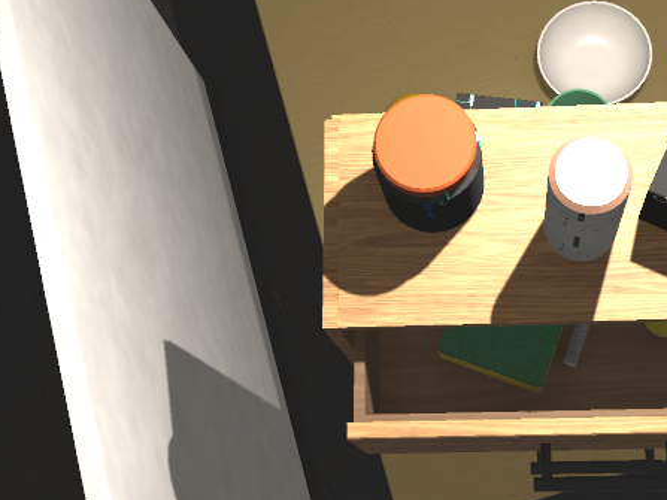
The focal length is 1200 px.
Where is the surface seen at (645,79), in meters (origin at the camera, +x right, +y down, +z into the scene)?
(0.398, -0.217, 1.503)

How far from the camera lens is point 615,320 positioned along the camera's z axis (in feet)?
2.78

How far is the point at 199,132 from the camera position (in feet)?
6.63

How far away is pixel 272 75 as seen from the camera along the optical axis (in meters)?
2.24

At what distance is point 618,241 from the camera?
862 mm

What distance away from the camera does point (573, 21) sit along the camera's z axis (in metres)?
1.51

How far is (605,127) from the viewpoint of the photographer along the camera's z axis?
34.80 inches

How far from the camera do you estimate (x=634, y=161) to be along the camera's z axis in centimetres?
87.4

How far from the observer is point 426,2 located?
157.3 centimetres

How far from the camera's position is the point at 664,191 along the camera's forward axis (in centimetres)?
79.3

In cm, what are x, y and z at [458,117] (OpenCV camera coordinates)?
(8.4, -8.9, 79.7)

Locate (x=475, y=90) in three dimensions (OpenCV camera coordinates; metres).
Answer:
(0.182, -0.206, 1.533)
